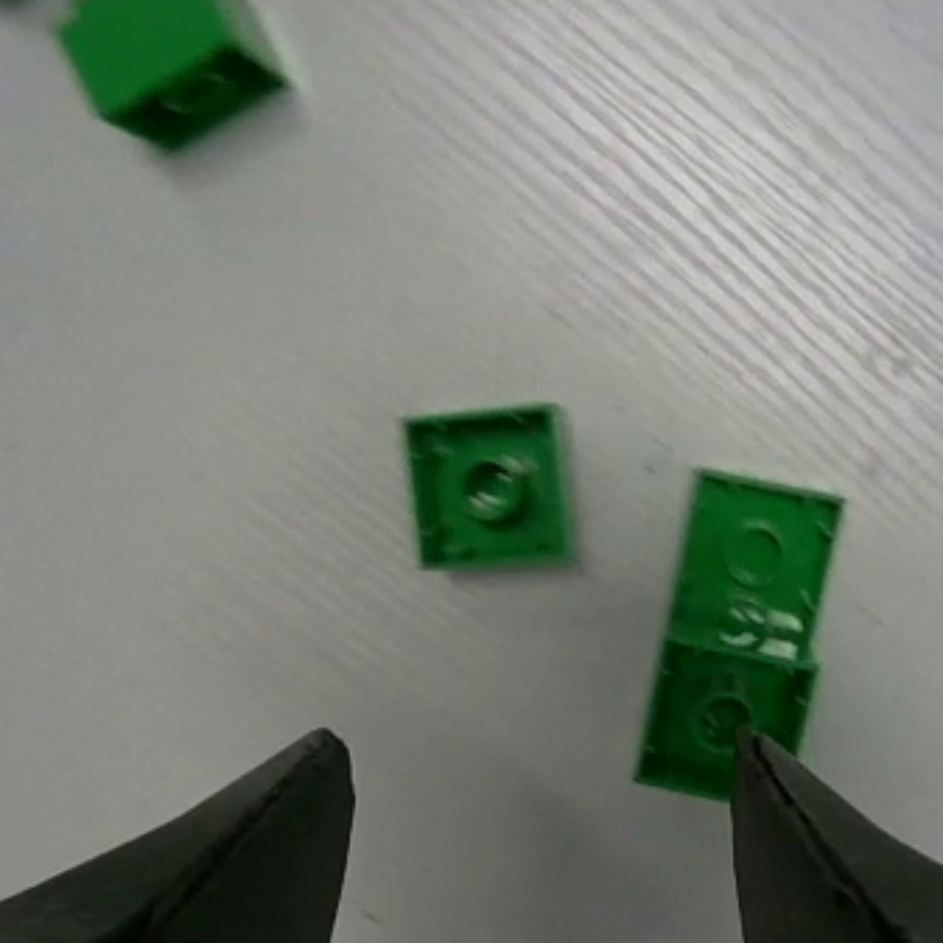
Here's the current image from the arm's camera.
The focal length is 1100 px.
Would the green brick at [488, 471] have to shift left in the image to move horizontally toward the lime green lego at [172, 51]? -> yes
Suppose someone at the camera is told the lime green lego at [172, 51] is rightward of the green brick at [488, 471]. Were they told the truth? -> no
